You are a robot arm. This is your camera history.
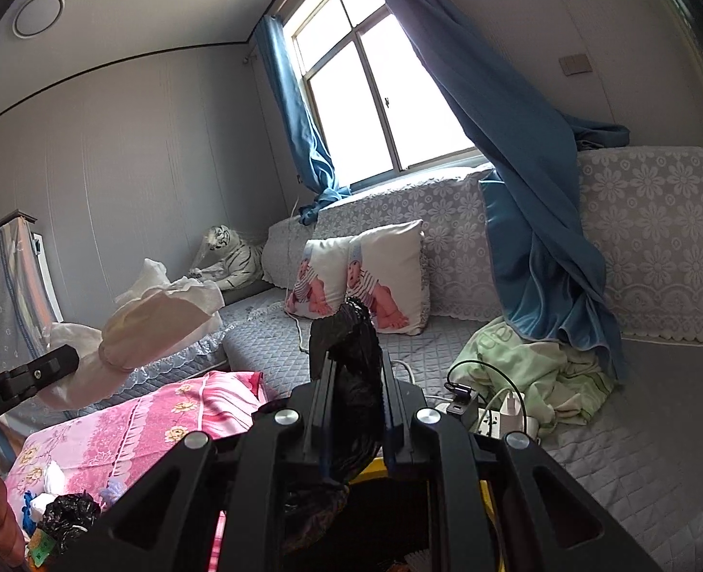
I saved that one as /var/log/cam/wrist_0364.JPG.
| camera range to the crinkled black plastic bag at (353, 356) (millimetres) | 114 |
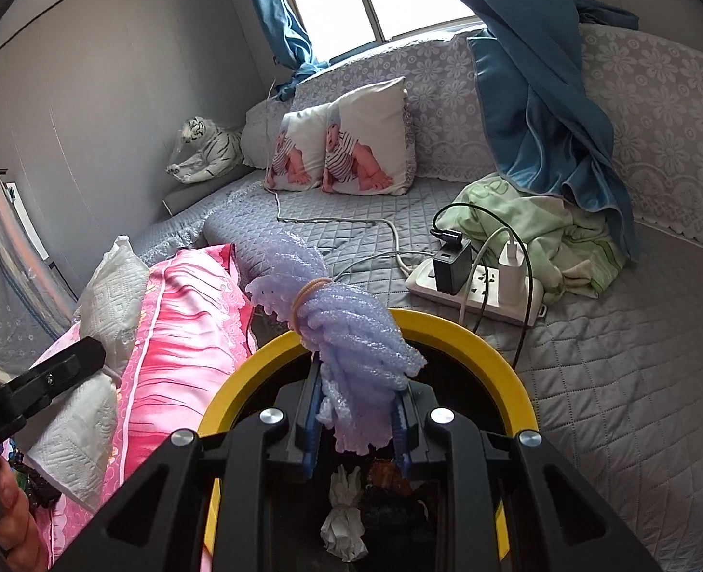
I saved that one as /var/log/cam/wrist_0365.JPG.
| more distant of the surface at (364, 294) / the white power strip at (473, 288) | white power strip at (473, 288) |
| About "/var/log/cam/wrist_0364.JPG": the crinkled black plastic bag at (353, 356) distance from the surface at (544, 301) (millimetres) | 567 |
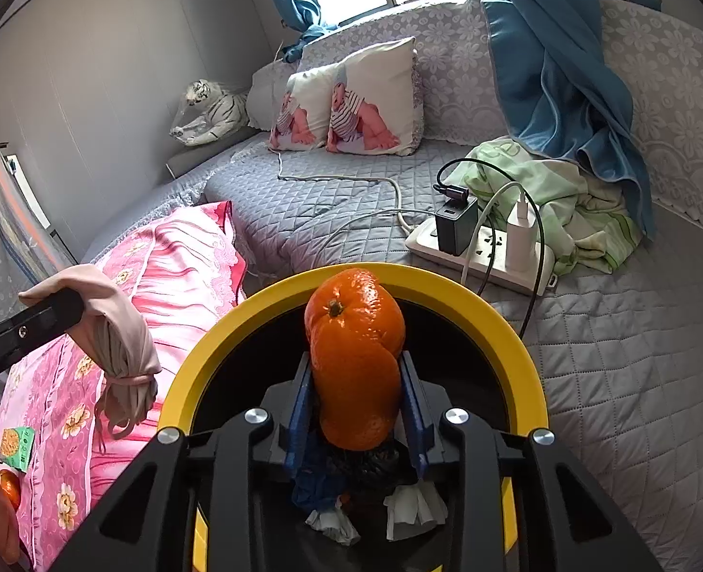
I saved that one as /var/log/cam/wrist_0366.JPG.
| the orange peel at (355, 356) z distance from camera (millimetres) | 95 |
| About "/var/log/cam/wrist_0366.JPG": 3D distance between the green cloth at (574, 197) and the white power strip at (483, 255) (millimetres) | 187 |
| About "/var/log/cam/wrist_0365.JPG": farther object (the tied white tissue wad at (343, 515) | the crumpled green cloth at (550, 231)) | crumpled green cloth |
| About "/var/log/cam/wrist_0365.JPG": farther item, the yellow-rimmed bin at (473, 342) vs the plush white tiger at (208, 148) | plush white tiger |
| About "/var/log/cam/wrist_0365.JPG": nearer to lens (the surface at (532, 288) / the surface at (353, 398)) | surface at (353, 398) |
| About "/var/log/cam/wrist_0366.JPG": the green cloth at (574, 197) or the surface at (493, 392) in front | surface at (493, 392) |
